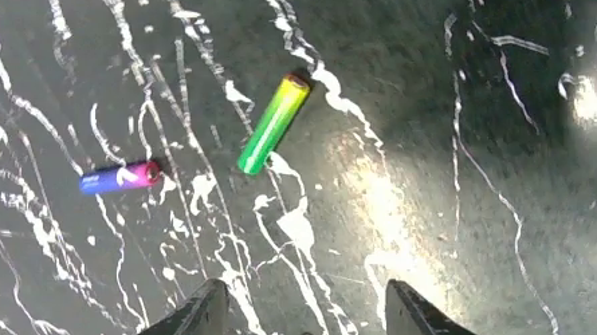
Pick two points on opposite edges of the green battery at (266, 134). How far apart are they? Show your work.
True size ≈ 4.5 cm
Endpoints: (244, 172), (300, 79)
Size in pixels = √((300 - 244)² + (172 - 79)²) = 109 px
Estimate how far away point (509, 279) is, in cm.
20.3
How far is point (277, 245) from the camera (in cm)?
23.6
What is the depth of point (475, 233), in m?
0.200
